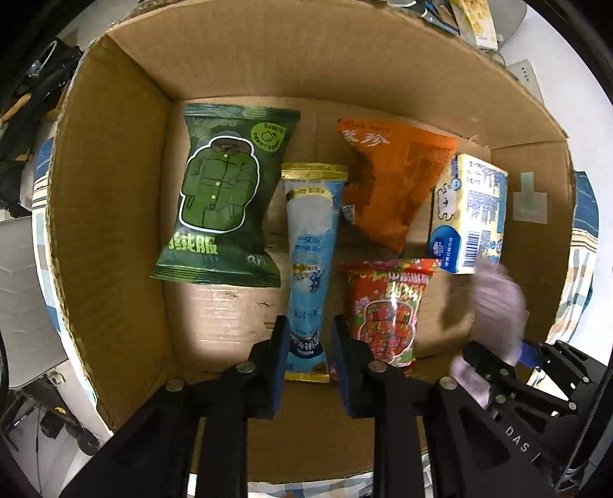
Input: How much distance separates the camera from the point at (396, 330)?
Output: 0.16m
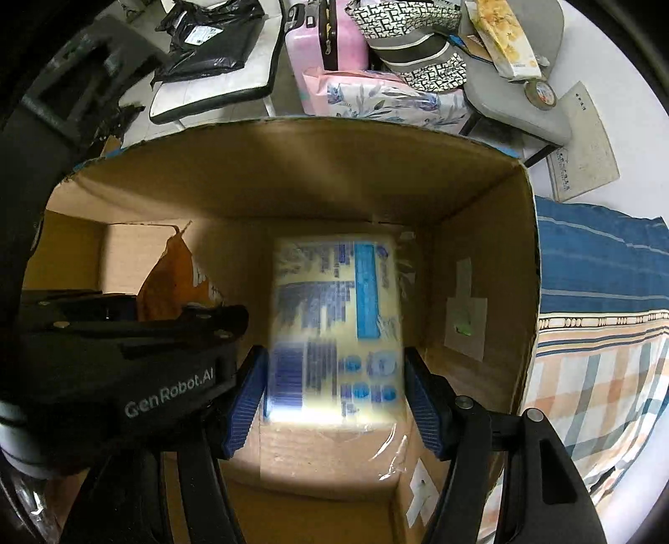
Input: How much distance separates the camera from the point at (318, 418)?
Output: 0.09m
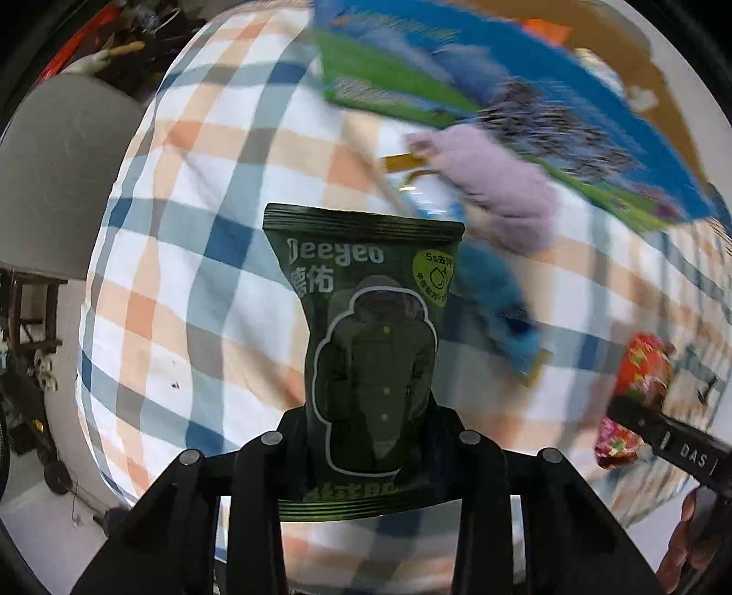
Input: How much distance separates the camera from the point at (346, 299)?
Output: 0.08m
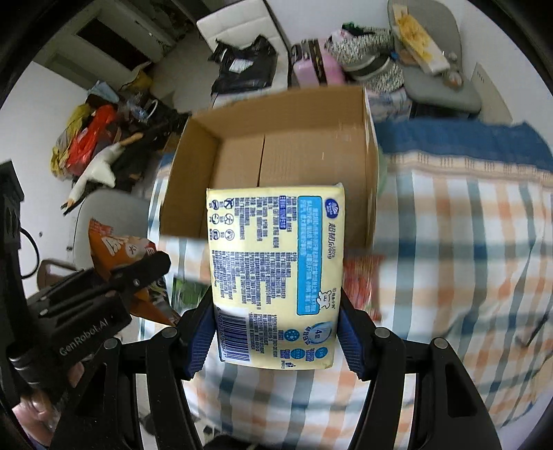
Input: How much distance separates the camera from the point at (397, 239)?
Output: 0.28m
